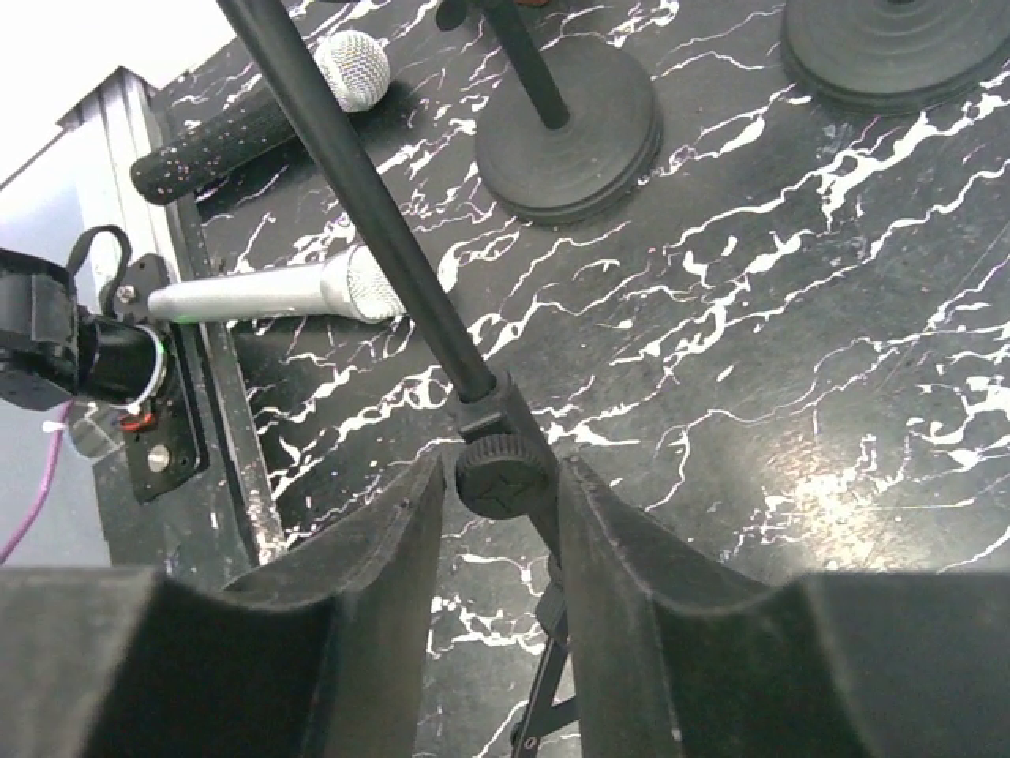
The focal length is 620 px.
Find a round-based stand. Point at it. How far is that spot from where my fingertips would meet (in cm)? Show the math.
Where the fingertips would meet: at (499, 467), depth ≈ 14.9 cm
Round-based stand: at (562, 174), depth ≈ 35.6 cm
Ahead = object depth - fingertip depth = 35.6 - 14.9 = 20.7 cm
Right of the fingertips ≈ 3.4 cm
Down from the fingertips ≈ -14.1 cm
Distance = √(ahead² + right² + down²) = √(20.7² + 3.4² + (-14.1)²) = 25.3 cm
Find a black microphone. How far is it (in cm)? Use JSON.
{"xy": [352, 62], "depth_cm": 40.8}
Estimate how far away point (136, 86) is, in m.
0.584
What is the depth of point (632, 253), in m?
0.350
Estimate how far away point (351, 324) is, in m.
0.418
